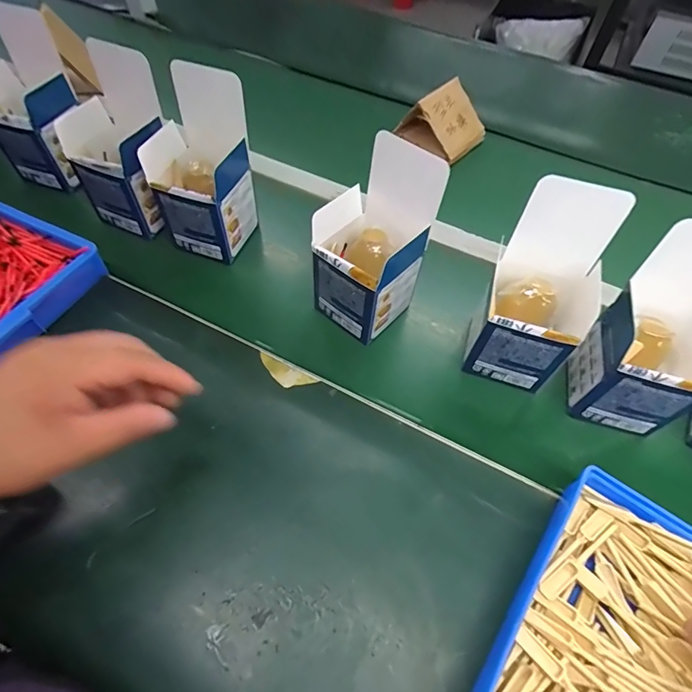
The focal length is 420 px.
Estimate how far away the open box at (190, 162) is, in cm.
49.0
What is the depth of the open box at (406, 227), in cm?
43.8
